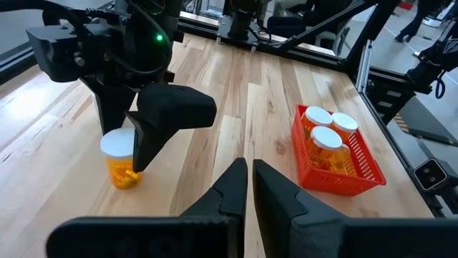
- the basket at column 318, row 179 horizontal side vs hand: right
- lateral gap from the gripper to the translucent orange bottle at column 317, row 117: right by 130 mm
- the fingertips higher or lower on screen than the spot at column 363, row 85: lower
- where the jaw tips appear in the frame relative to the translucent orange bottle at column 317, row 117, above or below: below
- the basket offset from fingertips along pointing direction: 187 mm
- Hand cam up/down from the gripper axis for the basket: down
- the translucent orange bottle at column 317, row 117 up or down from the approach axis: down
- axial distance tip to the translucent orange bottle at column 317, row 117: 265 mm
